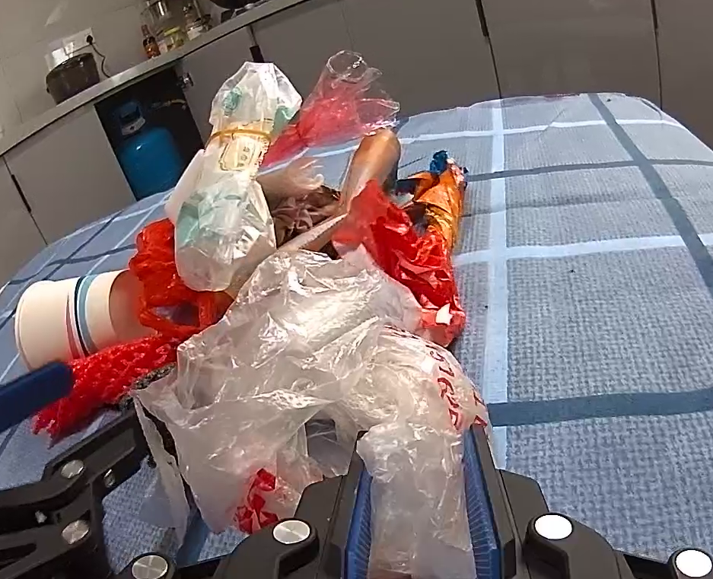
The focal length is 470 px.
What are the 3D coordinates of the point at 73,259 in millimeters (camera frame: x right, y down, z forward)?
(-364, -44, 522)

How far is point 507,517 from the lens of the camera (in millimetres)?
76

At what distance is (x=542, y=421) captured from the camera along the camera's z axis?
147mm

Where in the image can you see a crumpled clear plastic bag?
[329, 374]

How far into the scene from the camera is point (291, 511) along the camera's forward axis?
0.345 ft

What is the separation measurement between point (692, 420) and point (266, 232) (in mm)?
193

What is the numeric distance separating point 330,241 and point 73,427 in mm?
187

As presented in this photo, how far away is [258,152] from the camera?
0.23 m

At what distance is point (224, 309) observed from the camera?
23.8 centimetres

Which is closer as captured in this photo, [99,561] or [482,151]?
[99,561]

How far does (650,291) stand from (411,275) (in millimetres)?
108

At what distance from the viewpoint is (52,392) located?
180 millimetres

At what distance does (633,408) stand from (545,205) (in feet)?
0.52

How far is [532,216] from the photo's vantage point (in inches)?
10.20

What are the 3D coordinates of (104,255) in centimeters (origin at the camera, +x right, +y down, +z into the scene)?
(-29.3, -4.4, 48.8)

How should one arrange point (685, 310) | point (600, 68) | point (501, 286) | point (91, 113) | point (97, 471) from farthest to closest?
point (91, 113) → point (600, 68) → point (501, 286) → point (685, 310) → point (97, 471)

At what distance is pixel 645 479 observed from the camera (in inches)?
4.44

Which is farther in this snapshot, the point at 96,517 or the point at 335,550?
the point at 96,517
